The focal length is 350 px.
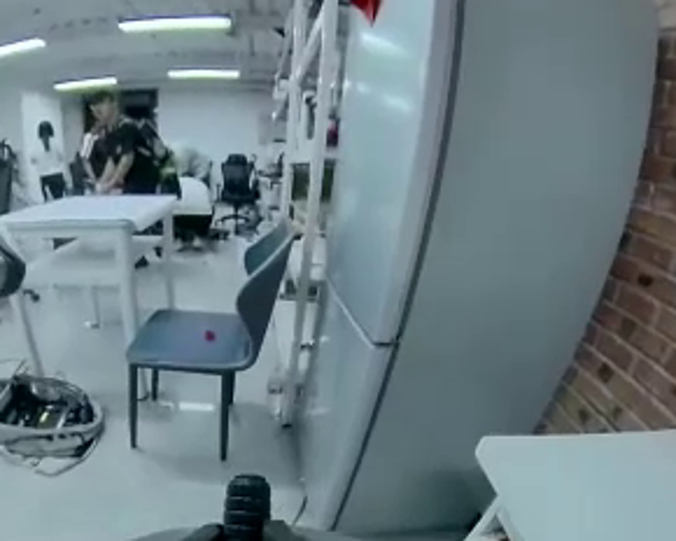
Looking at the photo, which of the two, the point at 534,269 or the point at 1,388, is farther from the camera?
the point at 1,388

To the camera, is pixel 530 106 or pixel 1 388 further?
pixel 1 388

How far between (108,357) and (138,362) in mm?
837

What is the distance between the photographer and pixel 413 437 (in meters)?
0.77

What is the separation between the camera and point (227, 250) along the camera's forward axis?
359.0 centimetres

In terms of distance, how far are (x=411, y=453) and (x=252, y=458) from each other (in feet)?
2.05

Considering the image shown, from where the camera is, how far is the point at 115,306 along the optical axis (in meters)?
2.03

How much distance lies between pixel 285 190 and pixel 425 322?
57.91 inches

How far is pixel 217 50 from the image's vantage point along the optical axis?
3.98 metres

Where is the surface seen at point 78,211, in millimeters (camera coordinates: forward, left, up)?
(1151, 985, 281)

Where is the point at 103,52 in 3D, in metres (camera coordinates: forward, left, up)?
(3.575, 2.666, 2.892)

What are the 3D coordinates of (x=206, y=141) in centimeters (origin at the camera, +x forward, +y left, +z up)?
(424.3, 157.6, 169.1)

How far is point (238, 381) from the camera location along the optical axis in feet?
5.04

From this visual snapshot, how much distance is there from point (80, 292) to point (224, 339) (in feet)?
6.01

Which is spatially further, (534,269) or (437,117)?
(534,269)

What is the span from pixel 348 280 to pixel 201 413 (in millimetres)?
900

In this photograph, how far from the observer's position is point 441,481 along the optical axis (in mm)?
854

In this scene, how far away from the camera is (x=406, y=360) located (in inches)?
27.17

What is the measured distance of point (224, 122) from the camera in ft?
13.96

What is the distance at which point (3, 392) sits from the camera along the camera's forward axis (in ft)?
2.87

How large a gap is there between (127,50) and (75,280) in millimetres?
4110

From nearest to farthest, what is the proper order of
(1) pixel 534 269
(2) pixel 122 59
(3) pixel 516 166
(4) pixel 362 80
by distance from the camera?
(3) pixel 516 166
(1) pixel 534 269
(4) pixel 362 80
(2) pixel 122 59

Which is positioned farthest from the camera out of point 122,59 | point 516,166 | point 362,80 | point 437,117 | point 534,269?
point 122,59
